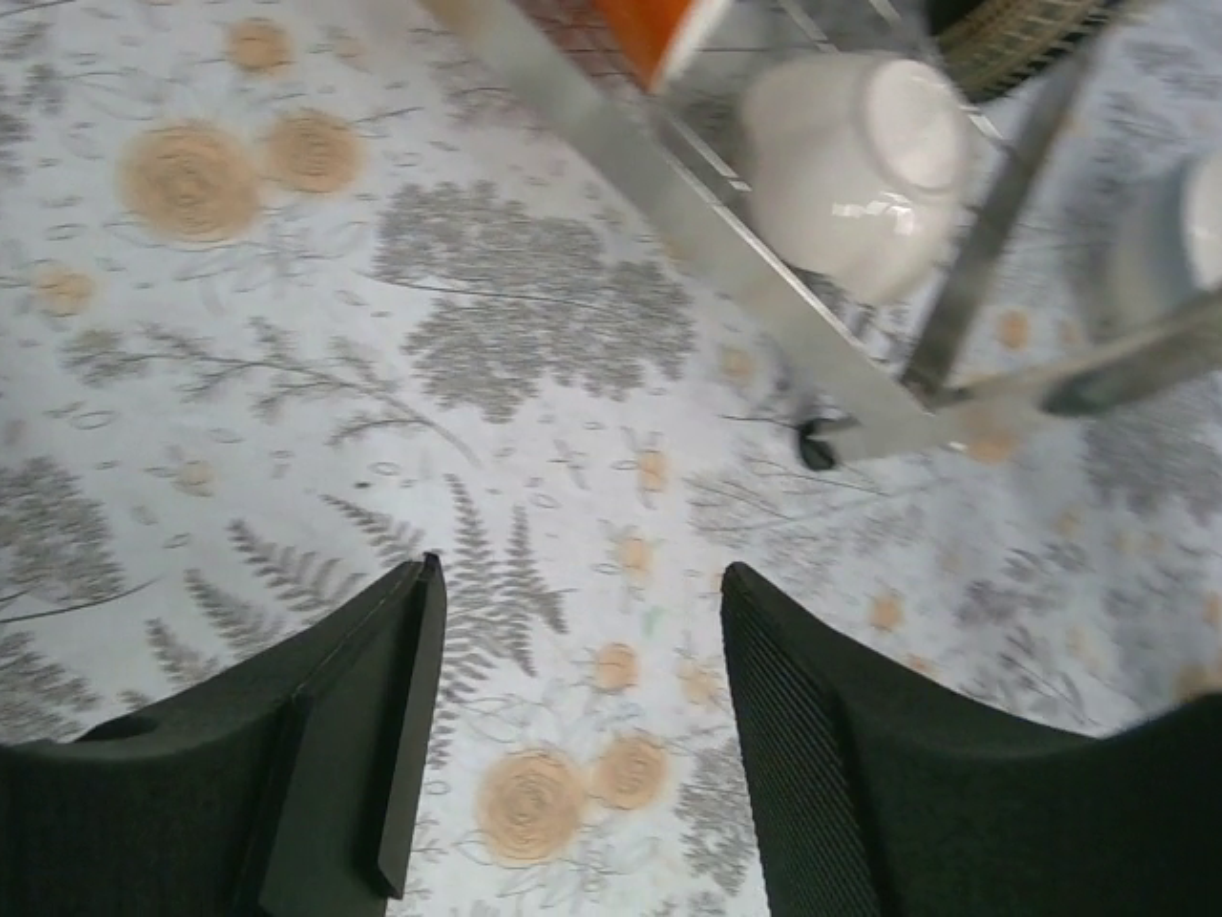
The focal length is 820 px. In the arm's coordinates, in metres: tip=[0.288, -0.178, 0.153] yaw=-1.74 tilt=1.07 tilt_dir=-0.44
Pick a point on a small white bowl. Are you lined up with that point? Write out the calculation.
Small white bowl: at (854, 163)
Where the gripper would land if it went straight down: (395, 573)
Offset right in the picture ≈ 0.130 m
Offset up in the picture ≈ 0.137 m
Picture right, in the arm's axes = (cos(yaw), sin(yaw)) = (cos(-1.74), sin(-1.74)) = (-0.168, -0.986)
Picture up, in the arm's axes = (-sin(yaw), cos(yaw)) = (0.986, -0.168)
Move = offset right × picture right + offset up × picture up = 0.130 × (-0.168, -0.986) + 0.137 × (0.986, -0.168) = (0.113, -0.151) m
New position = tip + move = (0.288, -0.178) + (0.113, -0.151) = (0.401, -0.329) m
Distance to move = √(0.113² + (-0.151)²) = 0.189 m
Lined up (within 0.02 m)? 0.189 ≥ 0.02, so no
